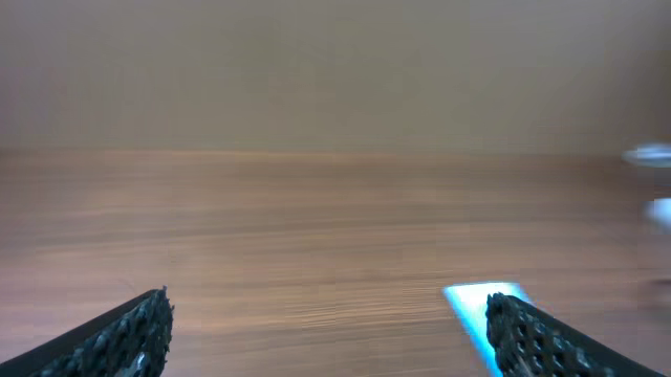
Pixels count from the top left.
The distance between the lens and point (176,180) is 51 cm.
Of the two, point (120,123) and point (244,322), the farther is point (120,123).
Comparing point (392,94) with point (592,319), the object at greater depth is point (392,94).
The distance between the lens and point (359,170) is 59 cm.
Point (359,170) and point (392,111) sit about 13 cm from each other.
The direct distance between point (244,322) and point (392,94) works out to 46 cm.
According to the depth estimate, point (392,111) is 63 cm from the camera.
